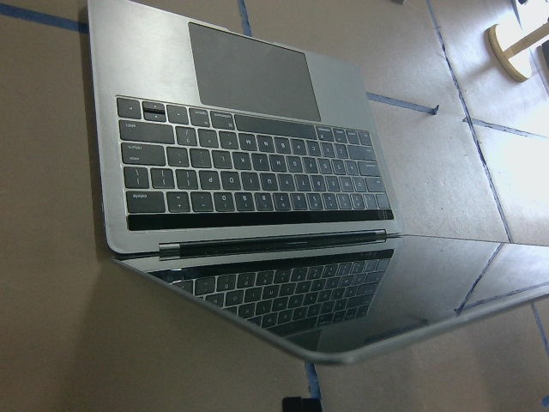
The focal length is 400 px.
At what distance from the camera does the spot at pixel (159, 226) appear, in cm? Digits only. 28.6
Tell me the distance from the viewpoint to the spot at pixel (467, 50). Measure in cm. Digits only. 72.3
Compute the depth of the spot at pixel (301, 273) in camera coordinates. Measure in cm. Digits only. 22.4
